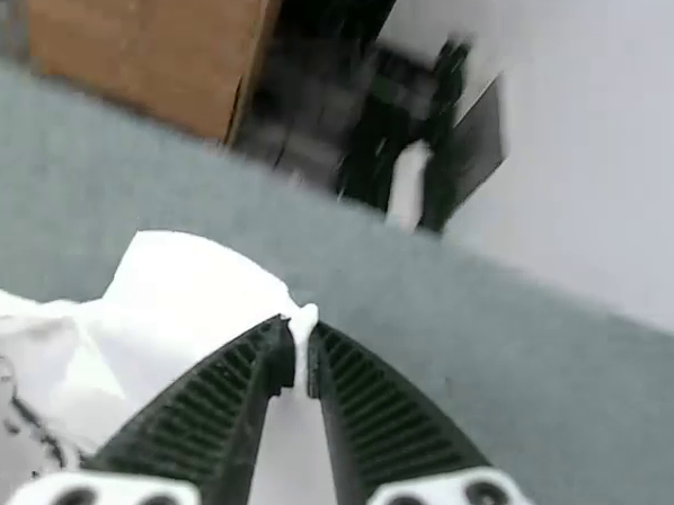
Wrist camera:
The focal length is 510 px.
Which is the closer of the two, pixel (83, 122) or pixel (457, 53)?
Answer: pixel (83, 122)
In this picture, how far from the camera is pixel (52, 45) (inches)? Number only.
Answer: 46.6
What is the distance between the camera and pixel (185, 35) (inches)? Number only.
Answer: 43.2
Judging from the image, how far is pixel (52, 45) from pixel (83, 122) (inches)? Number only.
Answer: 38.0
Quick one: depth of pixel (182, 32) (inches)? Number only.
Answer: 42.9
